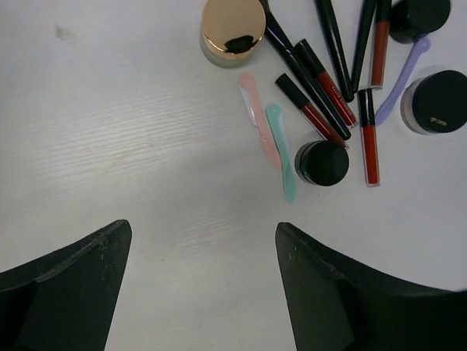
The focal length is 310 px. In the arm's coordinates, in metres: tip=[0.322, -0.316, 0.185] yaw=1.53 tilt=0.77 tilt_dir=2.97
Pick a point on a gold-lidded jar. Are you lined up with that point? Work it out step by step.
Gold-lidded jar: at (233, 23)
Going straight down, the gripper lands at: (188, 189)
Offset right in the picture ≈ 0.037 m
Offset up in the picture ≈ 0.148 m
Picture right, in the arm's axes = (cos(yaw), sin(yaw)) = (cos(1.53), sin(1.53)) = (0.041, 0.999)
Picture up, in the arm's axes = (-sin(yaw), cos(yaw)) = (-0.999, 0.041)
Move = offset right × picture right + offset up × picture up = 0.037 × (0.041, 0.999) + 0.148 × (-0.999, 0.041) = (-0.146, 0.043) m
Goal = tip + move = (0.322, -0.316) + (-0.146, 0.043) = (0.176, -0.273) m
Distance to move = √((-0.146)² + 0.043²) = 0.152 m
Lined up (within 0.02 m)? 0.152 ≥ 0.02, so no
